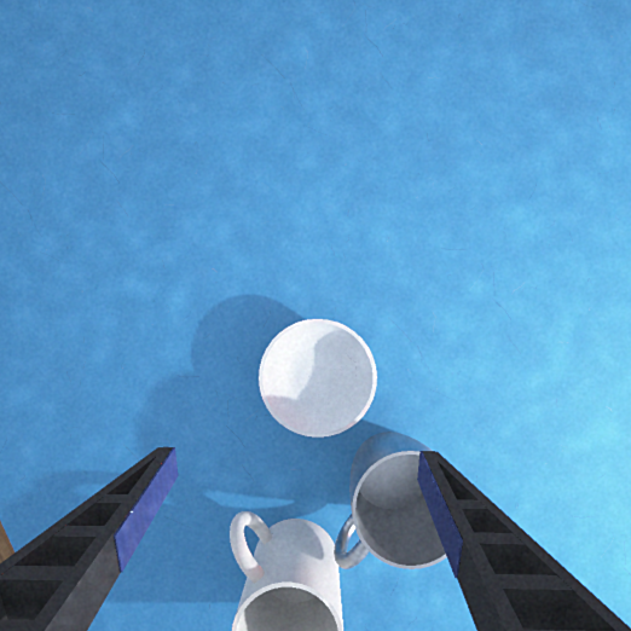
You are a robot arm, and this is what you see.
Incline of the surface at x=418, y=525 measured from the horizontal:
85 degrees
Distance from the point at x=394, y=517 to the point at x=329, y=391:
0.115 meters
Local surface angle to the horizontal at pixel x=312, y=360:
0 degrees
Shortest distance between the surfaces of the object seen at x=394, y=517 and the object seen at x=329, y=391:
0.019 meters
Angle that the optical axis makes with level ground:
87 degrees
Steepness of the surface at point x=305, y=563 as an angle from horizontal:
90 degrees
